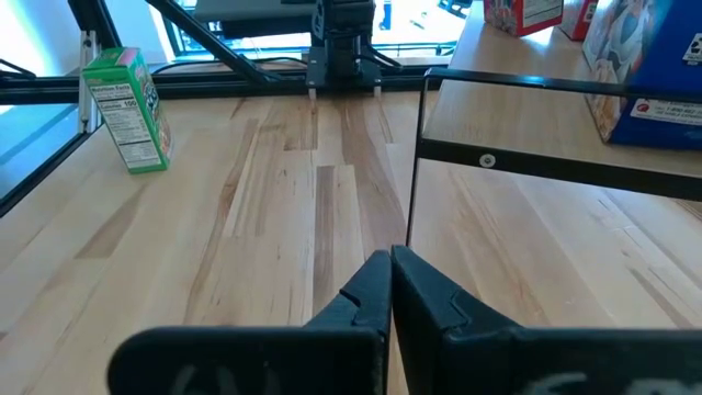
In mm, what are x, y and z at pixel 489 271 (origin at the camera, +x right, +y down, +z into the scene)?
(111, 61, 299)

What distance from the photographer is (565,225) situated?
1.127 ft

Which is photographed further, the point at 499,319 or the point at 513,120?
the point at 513,120

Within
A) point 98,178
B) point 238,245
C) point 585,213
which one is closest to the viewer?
point 238,245

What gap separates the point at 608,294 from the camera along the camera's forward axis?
0.28 metres

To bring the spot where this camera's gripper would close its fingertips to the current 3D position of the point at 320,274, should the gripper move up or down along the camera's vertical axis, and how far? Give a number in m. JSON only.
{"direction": "down", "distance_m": 0.045}

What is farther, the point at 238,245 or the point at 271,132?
the point at 271,132

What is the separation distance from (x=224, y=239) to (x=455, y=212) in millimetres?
226

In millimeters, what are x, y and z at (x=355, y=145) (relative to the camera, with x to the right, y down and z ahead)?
(-2, -70, 467)

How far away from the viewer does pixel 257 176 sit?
0.41 metres

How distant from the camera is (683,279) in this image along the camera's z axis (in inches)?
11.44

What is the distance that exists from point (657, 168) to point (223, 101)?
0.57 meters

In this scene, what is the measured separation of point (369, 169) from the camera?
422 mm

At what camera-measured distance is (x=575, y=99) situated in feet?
0.71

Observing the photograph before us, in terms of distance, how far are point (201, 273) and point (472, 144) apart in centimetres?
24.2

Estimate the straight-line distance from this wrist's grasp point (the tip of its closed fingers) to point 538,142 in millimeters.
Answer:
115

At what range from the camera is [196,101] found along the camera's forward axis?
58.3cm

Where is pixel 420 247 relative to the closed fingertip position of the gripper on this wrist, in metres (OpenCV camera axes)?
(0.046, 0.025, 0.212)

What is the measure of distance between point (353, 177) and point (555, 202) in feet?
0.71

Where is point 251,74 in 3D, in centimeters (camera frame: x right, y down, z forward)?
(-17.0, -20.1, 57.3)

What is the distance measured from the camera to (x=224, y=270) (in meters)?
0.30

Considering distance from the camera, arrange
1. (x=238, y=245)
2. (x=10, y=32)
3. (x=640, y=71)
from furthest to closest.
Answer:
(x=10, y=32)
(x=238, y=245)
(x=640, y=71)

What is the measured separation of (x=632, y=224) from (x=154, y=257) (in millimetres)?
448

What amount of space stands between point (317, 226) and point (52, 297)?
220mm

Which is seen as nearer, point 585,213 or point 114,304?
point 114,304

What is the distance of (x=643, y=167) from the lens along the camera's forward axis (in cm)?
15.9

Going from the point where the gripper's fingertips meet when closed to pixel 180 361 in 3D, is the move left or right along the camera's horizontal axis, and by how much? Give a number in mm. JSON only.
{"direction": "left", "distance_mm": 29}
